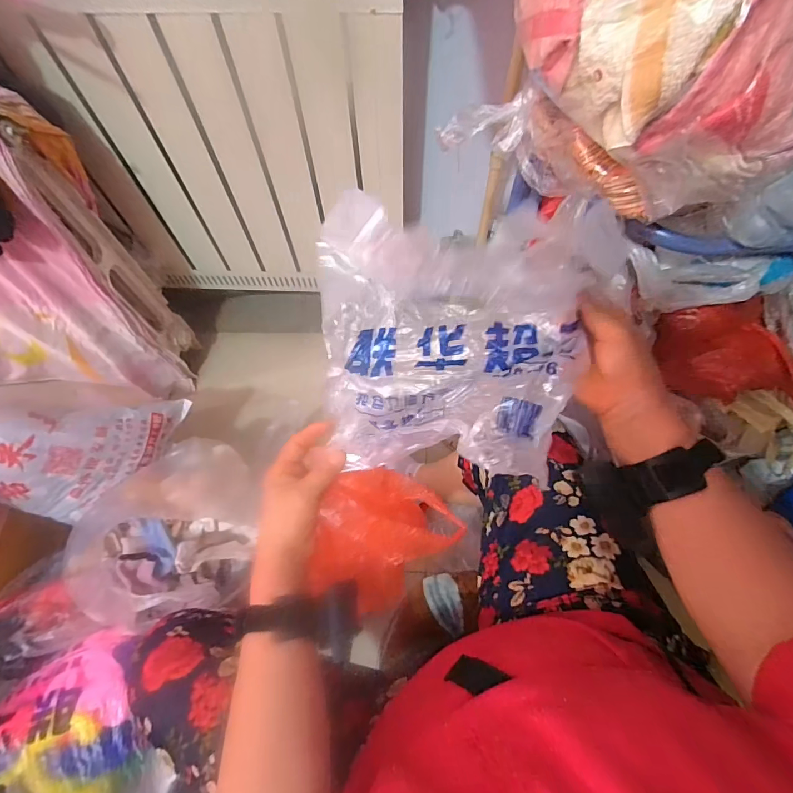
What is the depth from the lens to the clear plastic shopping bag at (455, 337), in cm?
38.0
